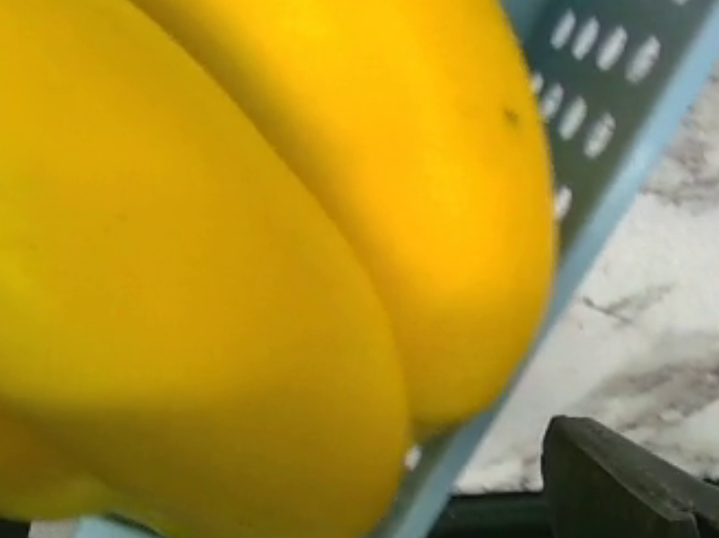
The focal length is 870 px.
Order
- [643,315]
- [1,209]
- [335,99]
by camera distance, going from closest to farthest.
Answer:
[1,209] → [335,99] → [643,315]

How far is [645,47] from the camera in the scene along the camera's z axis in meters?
0.155

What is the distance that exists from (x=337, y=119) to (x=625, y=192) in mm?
79

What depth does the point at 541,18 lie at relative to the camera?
0.209 meters

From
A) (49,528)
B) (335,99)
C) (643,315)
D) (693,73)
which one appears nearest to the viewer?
(335,99)

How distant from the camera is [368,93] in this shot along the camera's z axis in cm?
8.6

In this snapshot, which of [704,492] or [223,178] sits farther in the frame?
[704,492]

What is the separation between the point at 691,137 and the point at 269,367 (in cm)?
18.6

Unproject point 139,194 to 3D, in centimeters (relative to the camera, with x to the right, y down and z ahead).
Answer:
(-1.8, -0.6, 7.1)

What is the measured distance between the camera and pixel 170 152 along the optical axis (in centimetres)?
7.3

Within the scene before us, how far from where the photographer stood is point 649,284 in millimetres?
248

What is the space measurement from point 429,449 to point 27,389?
0.367 feet

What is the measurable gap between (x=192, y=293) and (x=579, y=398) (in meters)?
0.206

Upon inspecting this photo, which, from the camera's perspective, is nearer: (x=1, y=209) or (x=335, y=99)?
(x=1, y=209)

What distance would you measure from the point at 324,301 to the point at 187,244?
0.64 inches

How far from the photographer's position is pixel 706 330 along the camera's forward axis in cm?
25.4

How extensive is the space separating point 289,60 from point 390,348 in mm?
31

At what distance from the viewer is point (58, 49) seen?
0.223 feet

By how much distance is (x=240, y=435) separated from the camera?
8.3cm

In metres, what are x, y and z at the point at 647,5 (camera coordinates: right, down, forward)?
(0.051, -0.047, 0.159)

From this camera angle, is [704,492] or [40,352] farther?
[704,492]

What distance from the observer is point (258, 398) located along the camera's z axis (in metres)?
0.081

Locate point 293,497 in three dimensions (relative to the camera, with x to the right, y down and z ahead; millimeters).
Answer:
(-7, 25, 91)
